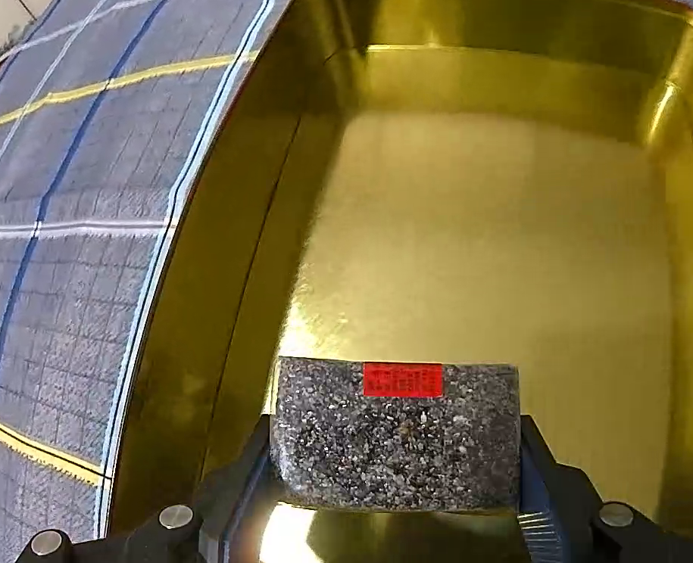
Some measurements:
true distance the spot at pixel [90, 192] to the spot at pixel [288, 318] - 14.5 centimeters.
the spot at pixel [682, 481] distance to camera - 11.2 centimeters.
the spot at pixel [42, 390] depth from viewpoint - 18.3 centimeters.
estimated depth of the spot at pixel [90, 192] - 22.3 centimeters.
